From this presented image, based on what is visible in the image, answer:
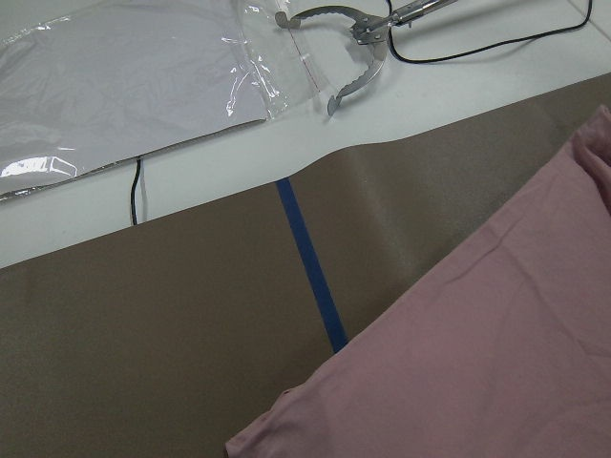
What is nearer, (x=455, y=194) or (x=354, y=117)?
(x=455, y=194)

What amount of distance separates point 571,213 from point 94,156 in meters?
0.466

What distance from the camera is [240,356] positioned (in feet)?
0.880

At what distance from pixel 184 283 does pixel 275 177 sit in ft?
0.635

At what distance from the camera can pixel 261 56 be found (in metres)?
0.551

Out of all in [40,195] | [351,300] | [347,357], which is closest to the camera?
[347,357]

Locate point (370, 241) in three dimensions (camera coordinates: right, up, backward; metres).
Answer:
(0.043, -0.007, -0.295)

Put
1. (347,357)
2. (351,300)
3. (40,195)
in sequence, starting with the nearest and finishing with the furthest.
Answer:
(347,357) < (351,300) < (40,195)

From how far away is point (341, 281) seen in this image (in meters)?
0.283

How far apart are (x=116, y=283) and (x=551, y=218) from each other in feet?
0.957

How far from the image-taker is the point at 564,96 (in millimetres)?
335

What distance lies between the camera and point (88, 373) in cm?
27.4

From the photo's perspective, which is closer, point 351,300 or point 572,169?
point 351,300

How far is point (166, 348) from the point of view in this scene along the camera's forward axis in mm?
276

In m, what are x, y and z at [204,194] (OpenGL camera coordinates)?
(-0.105, 0.039, -0.459)

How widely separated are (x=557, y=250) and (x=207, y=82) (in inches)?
16.69

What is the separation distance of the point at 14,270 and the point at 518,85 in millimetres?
508

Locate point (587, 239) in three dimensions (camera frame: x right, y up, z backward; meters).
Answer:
(0.177, -0.005, -0.279)

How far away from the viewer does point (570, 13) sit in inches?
20.97

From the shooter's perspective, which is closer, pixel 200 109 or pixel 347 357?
pixel 347 357

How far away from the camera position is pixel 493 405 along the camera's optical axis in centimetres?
23.9

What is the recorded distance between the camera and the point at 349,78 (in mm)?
517

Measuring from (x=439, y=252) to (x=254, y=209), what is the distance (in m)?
0.131
